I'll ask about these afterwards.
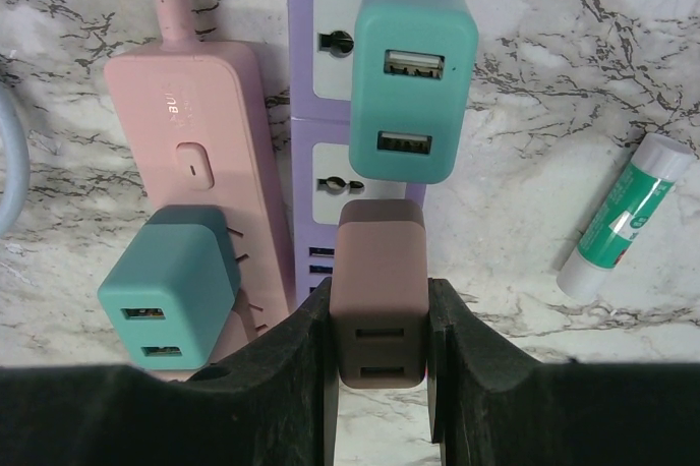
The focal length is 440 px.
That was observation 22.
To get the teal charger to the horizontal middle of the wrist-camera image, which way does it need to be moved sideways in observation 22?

right

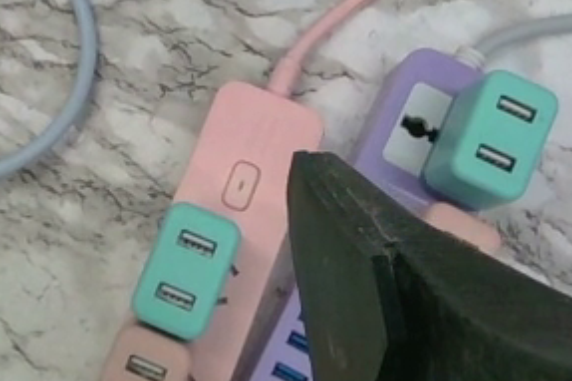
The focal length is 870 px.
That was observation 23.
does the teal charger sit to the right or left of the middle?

left

